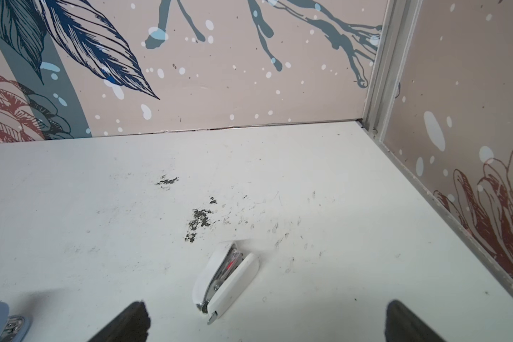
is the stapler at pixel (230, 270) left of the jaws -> yep
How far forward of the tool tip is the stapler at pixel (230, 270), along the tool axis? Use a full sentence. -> Counting only the direction the gripper points, the stapler at pixel (230, 270) is ahead of the jaw tips by 3.5 in.
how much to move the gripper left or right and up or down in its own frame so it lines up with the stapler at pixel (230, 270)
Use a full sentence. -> The in-plane displacement from the gripper axis to the stapler at pixel (230, 270) amounts to 1.1 in left and 2.9 in down.
